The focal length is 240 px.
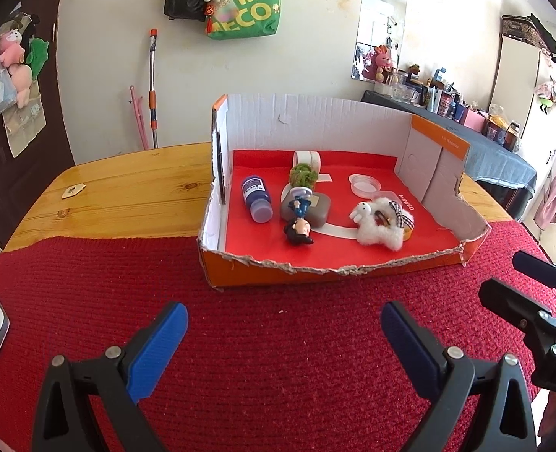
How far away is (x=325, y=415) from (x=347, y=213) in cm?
20.5

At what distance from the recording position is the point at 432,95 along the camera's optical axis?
3.159ft

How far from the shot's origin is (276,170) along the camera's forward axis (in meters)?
0.322

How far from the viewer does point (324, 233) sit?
227 mm

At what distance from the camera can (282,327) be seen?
0.156 m

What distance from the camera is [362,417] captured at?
0.104 meters

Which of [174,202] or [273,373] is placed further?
[174,202]

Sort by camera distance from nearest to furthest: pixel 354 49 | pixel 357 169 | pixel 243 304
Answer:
pixel 243 304 < pixel 357 169 < pixel 354 49

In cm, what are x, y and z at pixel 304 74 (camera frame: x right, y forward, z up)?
(13.4, 105.4, 80.5)

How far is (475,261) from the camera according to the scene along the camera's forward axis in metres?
0.208

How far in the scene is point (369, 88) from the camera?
112.3 centimetres

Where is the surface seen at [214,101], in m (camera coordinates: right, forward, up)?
(-0.339, 1.084, 0.659)

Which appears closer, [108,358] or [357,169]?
[108,358]

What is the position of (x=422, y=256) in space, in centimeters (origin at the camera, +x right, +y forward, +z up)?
(10.4, 14.5, -2.1)

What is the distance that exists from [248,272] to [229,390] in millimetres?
80

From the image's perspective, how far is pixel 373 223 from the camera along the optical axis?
8.53 inches

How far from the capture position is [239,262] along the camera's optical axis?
143 mm

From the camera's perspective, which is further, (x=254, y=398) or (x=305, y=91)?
(x=305, y=91)

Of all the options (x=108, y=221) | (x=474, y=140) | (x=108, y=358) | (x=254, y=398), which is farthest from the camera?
(x=474, y=140)

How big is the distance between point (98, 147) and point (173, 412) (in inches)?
61.35

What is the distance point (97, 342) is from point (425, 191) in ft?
1.338

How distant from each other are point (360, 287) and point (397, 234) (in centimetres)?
6.5

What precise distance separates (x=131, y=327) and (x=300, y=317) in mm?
132
